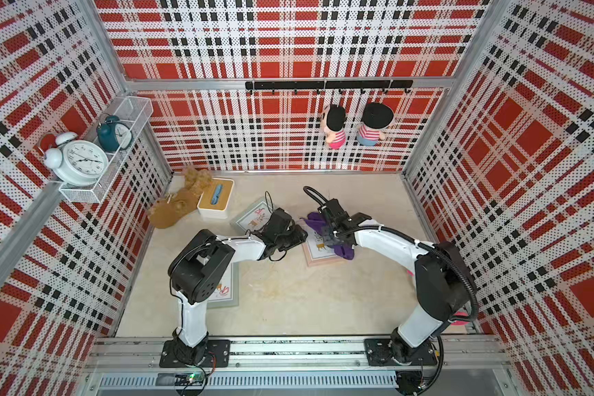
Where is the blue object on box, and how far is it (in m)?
(219, 187), 1.125 m
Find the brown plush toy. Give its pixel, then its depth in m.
(167, 210), 0.990 m
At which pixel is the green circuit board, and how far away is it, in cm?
(182, 379), 72.9 cm
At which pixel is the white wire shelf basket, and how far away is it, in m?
(135, 111), 0.922 m
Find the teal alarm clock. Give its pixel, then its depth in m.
(113, 135), 0.722 m
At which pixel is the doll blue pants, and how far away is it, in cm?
(376, 116), 94.2 cm
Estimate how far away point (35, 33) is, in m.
0.600
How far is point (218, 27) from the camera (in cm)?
78.9
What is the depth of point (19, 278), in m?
0.556
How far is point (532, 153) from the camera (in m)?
0.664
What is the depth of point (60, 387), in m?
0.650
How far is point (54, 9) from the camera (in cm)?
65.0
